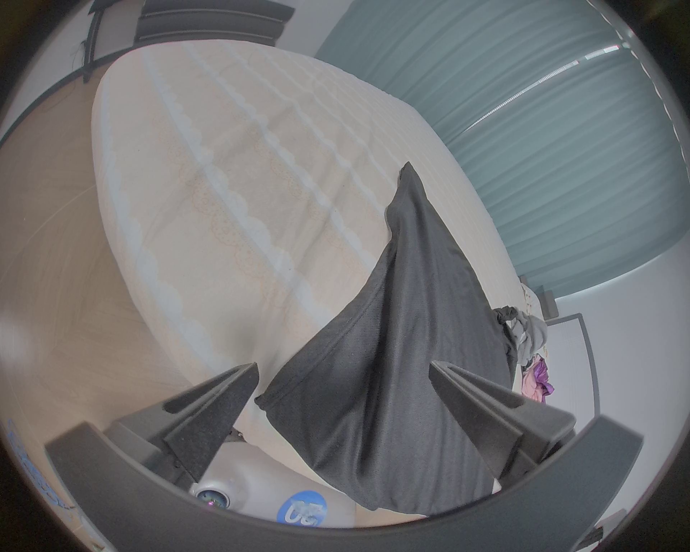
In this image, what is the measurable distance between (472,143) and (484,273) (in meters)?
1.303

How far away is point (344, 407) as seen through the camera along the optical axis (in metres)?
0.121

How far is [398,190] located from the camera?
253 millimetres

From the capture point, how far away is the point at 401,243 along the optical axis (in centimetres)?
21.2

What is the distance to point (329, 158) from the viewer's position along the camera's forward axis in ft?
0.643

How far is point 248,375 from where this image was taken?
8.3 centimetres

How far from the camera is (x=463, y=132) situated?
40.32 inches

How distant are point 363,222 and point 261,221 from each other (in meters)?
0.103

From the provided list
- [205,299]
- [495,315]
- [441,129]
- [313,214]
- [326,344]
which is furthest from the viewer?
[441,129]

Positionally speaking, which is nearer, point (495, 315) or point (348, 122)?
point (348, 122)

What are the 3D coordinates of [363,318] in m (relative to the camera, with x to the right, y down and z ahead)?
(0.016, 0.035, 0.151)

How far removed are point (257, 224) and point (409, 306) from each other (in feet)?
0.522

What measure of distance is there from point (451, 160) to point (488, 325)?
90.3 cm

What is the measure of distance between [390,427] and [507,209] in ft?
5.681

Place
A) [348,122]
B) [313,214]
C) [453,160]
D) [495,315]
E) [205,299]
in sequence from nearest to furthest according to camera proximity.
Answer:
1. [205,299]
2. [313,214]
3. [348,122]
4. [495,315]
5. [453,160]

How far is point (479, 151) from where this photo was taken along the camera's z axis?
103.6 cm

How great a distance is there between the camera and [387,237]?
20.7cm

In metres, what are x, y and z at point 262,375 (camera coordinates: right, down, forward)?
(-0.051, 0.061, 0.102)

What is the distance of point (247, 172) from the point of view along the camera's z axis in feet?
0.442

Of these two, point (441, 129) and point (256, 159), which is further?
point (441, 129)

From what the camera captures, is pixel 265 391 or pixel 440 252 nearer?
pixel 265 391

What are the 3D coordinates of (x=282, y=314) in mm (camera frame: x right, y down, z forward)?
(-41, 25, 118)

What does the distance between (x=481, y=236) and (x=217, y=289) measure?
0.717 meters
